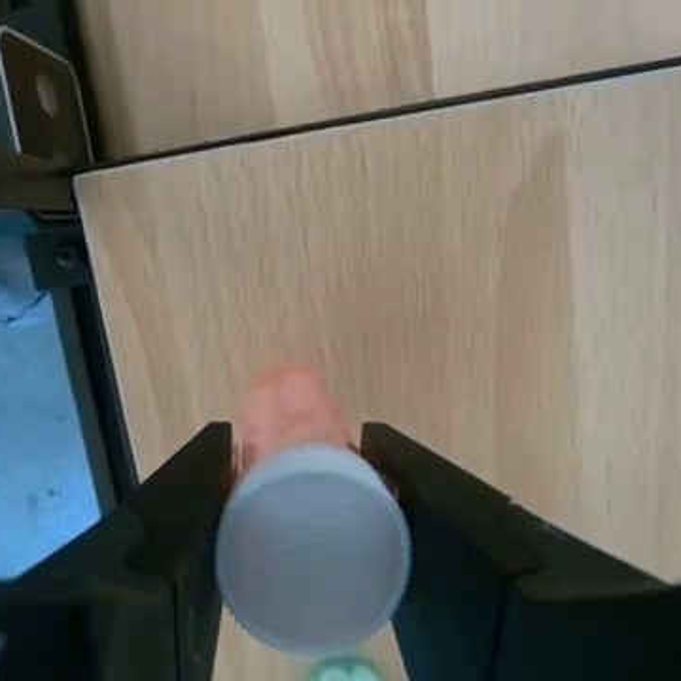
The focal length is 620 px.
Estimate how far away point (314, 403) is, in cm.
14.1
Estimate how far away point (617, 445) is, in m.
0.146
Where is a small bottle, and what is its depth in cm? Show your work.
Location: (314, 530)
Edge pixels: (229, 499), (408, 527)
Span in the image = √((408 - 229)² + (527 - 499)²) = 181 px
Real span ≈ 2.2 cm
Distance from the camera = focal length · real span / span in the image = 620 · 2.2 / 181 = 7.5 cm
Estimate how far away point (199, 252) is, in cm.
14.2
